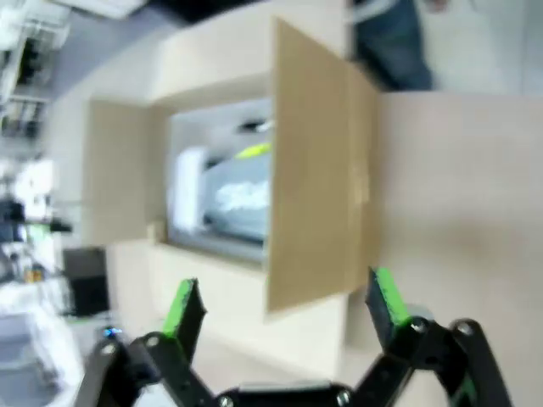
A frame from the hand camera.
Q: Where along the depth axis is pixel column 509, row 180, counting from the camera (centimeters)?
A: 29.5 cm
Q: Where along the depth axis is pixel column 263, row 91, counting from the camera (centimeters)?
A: 42.3 cm
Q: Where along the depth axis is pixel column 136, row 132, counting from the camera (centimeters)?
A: 48.2 cm
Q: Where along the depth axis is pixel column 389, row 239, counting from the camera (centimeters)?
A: 39.0 cm
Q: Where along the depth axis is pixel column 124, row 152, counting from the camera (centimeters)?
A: 46.9 cm
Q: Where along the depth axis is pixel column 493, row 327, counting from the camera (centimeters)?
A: 30.5 cm
